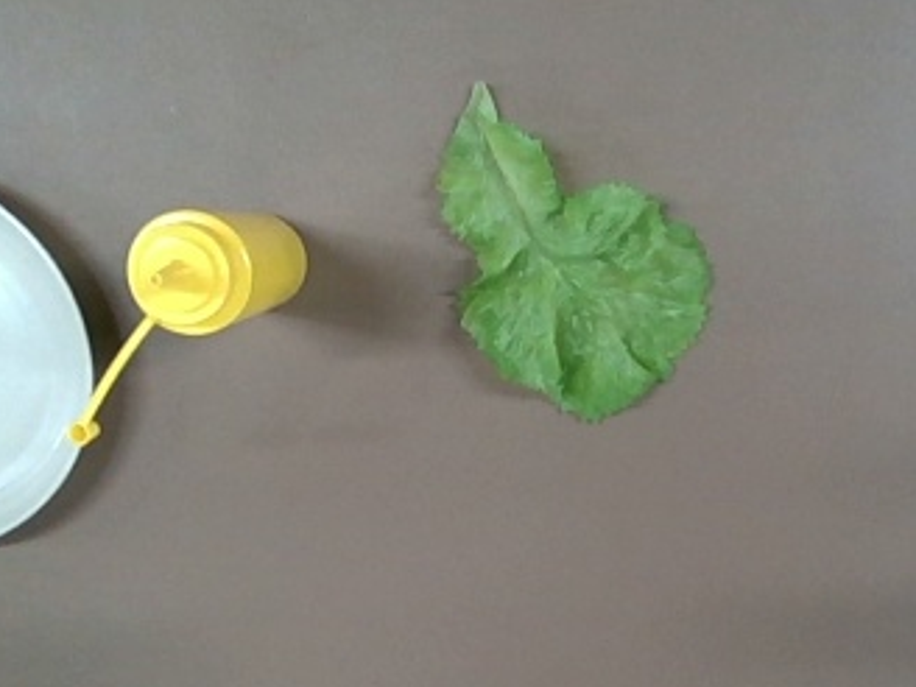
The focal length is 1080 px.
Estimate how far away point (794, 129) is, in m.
0.53
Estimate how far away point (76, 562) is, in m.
0.59
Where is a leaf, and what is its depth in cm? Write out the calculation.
Position in the image: (585, 300)
Edge pixels: (442, 195), (680, 356)
Size in pixels = √((680 − 442)² + (356 − 195)²) = 287 px
Real size ≈ 14.4 cm
Distance = focal length × real size / size in pixels = 1080 × 14.4 / 287 = 54.2 cm
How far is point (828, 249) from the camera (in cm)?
54.6
